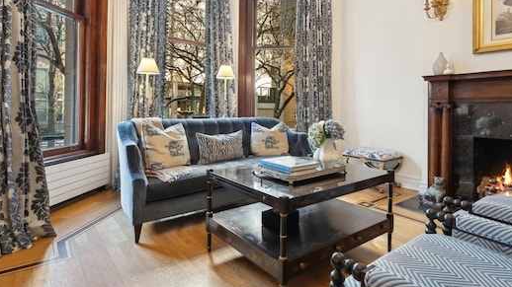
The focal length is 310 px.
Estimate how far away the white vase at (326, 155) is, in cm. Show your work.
Opposite edges: (334, 139), (316, 160)
True span ~ 20.2 cm
Span in pixels = sqrt((334 - 316)**2 + (160 - 139)**2) = 28 px
Distance from the camera = focal length * true span / span in pixels = 310 * 20.2 / 28 = 223.6 cm
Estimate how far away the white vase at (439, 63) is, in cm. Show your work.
Opposite edges: (442, 52), (434, 74)
True span ~ 23.6 cm
Span in pixels = sqrt((442 - 434)**2 + (74 - 52)**2) = 23 px
Distance from the camera = focal length * true span / span in pixels = 310 * 23.6 / 23 = 318.1 cm
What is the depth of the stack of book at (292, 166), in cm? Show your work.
Opposite edges: (258, 164), (319, 164)
True span ~ 38.5 cm
Span in pixels = 319 - 258 = 61 px
Distance from the camera = focal length * true span / span in pixels = 310 * 38.5 / 61 = 195.7 cm
